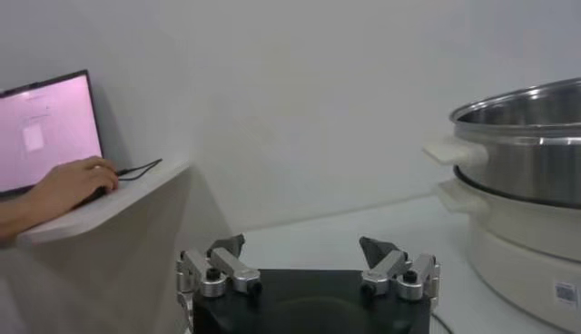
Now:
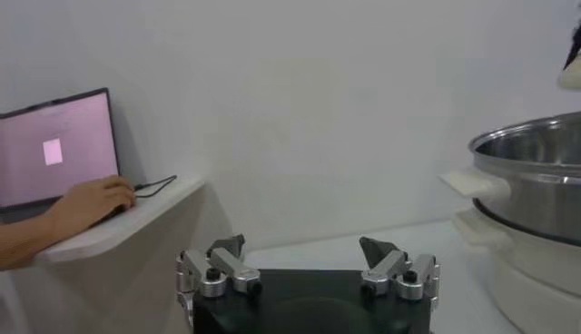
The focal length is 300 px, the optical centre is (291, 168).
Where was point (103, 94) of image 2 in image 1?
[83, 77]
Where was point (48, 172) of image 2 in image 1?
[29, 159]
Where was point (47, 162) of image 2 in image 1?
[28, 148]
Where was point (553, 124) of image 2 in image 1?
[534, 95]
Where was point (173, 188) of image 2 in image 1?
[158, 170]
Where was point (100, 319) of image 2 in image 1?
[91, 306]
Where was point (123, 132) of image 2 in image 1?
[105, 116]
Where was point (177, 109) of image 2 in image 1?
[160, 90]
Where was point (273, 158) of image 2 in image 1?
[259, 138]
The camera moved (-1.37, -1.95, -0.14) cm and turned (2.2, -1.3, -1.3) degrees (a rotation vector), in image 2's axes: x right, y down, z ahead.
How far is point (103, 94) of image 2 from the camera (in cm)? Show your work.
Match in image 1: (83, 77)
Lens distortion: small
With the camera's turn undone = (83, 77) rotated by (-2.2, 1.3, 1.3) degrees = (97, 86)
Shift in y = 86 − 94 = -8 px, too small to triangulate
Depth ≈ 68.3 cm
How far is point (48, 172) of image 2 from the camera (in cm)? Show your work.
Match in image 1: (29, 159)
Lens distortion: small
With the camera's turn undone = (29, 159) rotated by (-2.2, 1.3, 1.3) degrees = (41, 165)
Shift in x = 41 − 48 = -7 px, too small to triangulate
Depth ≈ 71.3 cm
